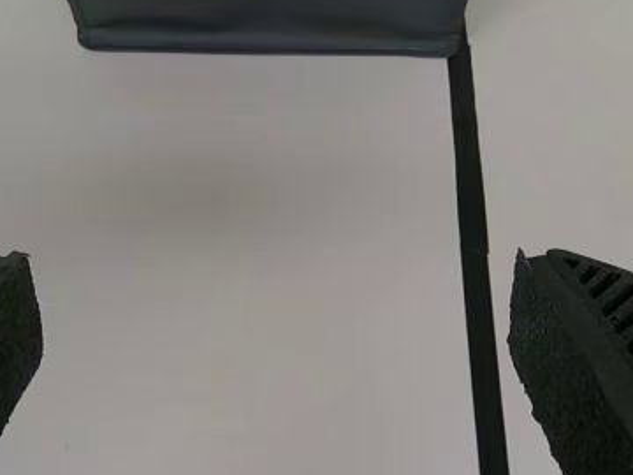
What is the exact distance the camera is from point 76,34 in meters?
0.543

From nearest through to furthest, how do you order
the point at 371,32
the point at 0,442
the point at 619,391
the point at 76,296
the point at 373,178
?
the point at 619,391 < the point at 0,442 < the point at 76,296 < the point at 373,178 < the point at 371,32

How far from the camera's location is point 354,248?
469 mm

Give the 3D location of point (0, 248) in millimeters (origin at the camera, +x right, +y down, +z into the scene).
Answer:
(-214, 8, 469)

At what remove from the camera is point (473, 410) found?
1.396 ft

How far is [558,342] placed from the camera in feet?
0.311

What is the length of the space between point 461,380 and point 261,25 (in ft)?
0.969

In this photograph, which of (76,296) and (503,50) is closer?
(76,296)

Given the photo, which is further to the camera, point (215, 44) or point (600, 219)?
point (215, 44)

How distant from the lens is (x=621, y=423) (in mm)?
76

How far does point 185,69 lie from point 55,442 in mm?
282

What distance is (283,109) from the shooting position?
514mm

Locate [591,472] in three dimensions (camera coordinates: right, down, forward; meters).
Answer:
(0.034, 0.029, 0.085)

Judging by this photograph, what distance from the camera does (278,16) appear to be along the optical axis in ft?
1.675

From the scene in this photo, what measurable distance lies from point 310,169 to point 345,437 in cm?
18.6

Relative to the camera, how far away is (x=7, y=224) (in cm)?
47.7

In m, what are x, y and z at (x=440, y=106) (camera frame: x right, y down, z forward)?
(0.093, -0.098, 0.516)

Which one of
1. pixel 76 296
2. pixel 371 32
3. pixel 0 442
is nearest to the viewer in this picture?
pixel 0 442

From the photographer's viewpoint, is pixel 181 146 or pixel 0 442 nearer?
pixel 0 442

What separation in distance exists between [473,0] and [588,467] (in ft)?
1.740

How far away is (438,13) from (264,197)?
0.617 ft

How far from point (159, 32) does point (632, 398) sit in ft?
1.656

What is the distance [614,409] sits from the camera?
0.256ft
